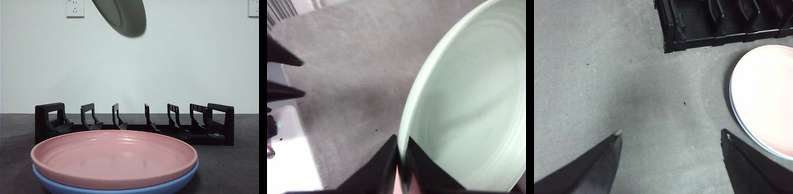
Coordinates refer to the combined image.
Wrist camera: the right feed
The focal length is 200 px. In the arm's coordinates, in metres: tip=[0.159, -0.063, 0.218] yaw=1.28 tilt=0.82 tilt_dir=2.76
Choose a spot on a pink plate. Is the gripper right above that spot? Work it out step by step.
Pink plate: pixel (776, 96)
Spot straight below the gripper: (659, 167)
Offset right in the picture: about 0.202 m
Offset up in the picture: about 0.119 m
Picture right, in the arm's axes = (cos(yaw), sin(yaw)) = (cos(1.28), sin(1.28)) = (0.287, 0.958)
Picture up, in the arm's axes = (-sin(yaw), cos(yaw)) = (-0.958, 0.287)
Move = offset right * picture right + offset up * picture up = 0.202 * (0.287, 0.958) + 0.119 * (-0.958, 0.287) = (-0.056, 0.228) m
Target = tip + move = (0.159, -0.063) + (-0.056, 0.228) = (0.103, 0.165) m
Length of the move = sqrt((-0.056)^2 + 0.228^2) = 0.235 m
Lined up (within 0.02 m)? 0.235 >= 0.02, so no
